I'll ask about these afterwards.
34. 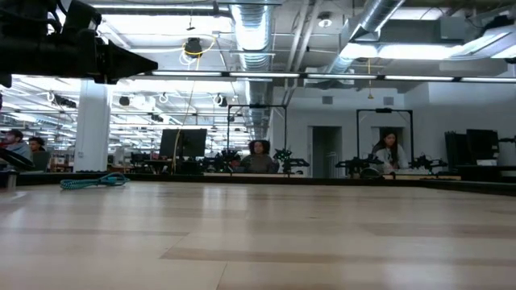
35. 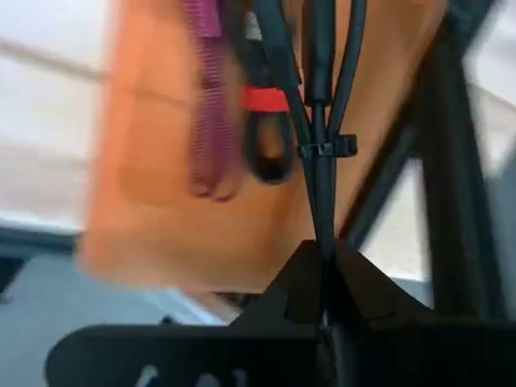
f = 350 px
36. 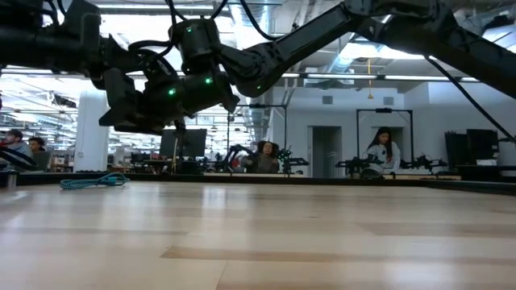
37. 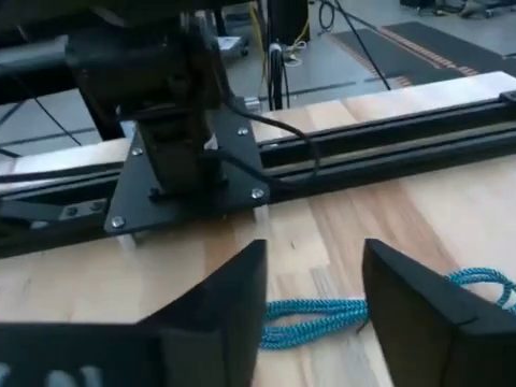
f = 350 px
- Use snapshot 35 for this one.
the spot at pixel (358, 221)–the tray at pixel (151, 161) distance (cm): 14
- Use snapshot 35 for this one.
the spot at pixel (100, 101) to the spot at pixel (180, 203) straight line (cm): 8
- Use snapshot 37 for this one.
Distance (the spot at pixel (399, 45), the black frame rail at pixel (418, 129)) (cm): 329
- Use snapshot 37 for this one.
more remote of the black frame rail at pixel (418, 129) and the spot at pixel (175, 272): black frame rail at pixel (418, 129)
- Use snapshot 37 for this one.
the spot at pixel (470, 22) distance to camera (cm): 342
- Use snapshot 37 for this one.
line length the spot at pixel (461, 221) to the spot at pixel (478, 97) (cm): 21
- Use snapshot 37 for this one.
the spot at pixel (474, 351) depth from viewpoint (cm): 5
